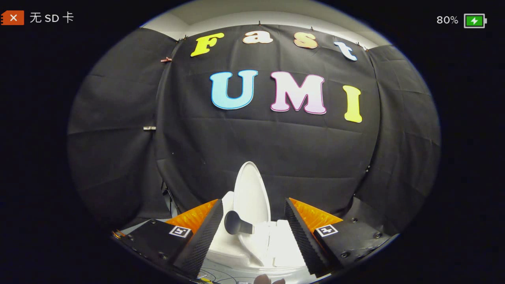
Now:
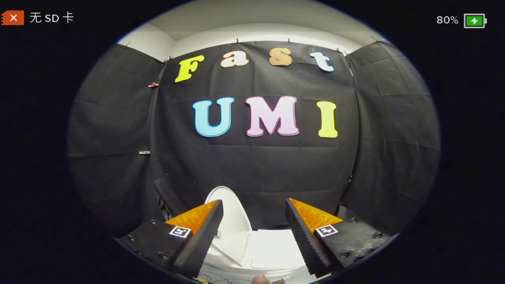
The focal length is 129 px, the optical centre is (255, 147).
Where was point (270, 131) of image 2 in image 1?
[297, 108]
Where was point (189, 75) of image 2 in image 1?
[207, 50]
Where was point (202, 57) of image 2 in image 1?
[221, 35]
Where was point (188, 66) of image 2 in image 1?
[206, 42]
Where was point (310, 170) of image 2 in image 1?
[334, 154]
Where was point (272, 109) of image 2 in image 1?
[299, 86]
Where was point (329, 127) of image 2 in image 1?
[354, 112]
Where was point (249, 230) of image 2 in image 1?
[268, 221]
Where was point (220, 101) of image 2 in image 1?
[242, 74]
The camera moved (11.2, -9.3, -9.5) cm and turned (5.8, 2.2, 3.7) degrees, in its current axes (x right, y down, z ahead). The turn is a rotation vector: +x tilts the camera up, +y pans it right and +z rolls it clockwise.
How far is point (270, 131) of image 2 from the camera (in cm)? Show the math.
Match in image 1: (297, 108)
Lens distortion: too large to triangulate
Estimated depth ≈ 87.7 cm
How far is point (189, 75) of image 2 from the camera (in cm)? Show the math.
Match in image 1: (207, 50)
Lens distortion: too large to triangulate
Estimated depth ≈ 88.5 cm
